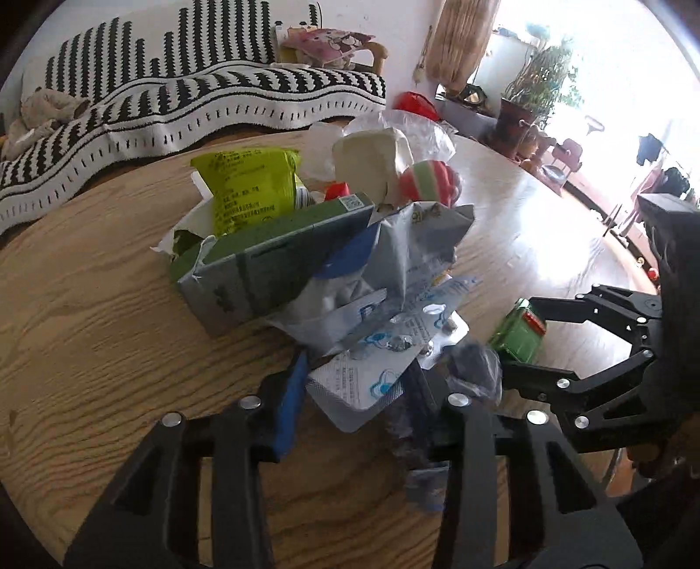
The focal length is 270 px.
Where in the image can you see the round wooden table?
(87, 332)

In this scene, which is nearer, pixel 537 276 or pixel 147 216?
pixel 147 216

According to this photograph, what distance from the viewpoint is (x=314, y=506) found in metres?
0.09

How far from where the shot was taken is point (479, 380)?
0.12 meters

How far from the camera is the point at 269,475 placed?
0.10 meters

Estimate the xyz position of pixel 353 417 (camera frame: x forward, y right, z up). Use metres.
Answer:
(0.103, 0.001, -0.057)

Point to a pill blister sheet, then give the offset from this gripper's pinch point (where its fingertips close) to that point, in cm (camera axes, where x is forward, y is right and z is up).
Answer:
[371,380], offset (-3.2, 0.8, -0.3)

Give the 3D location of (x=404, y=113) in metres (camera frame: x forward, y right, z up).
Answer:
(0.243, 0.057, 0.182)

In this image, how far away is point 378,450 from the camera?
113 mm

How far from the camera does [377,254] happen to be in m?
0.12

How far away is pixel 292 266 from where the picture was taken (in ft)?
0.42

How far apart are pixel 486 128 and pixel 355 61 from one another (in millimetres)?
1659

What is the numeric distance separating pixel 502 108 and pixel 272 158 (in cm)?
263.8

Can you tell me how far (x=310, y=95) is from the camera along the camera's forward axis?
73.6 cm

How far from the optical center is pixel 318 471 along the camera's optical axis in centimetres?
10.2

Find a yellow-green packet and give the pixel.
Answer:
(250, 184)

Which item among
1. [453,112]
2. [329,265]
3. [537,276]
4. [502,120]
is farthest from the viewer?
[453,112]

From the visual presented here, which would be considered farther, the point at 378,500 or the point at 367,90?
the point at 367,90

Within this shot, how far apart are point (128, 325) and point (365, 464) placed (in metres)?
0.16

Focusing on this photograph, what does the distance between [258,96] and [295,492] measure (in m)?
0.90
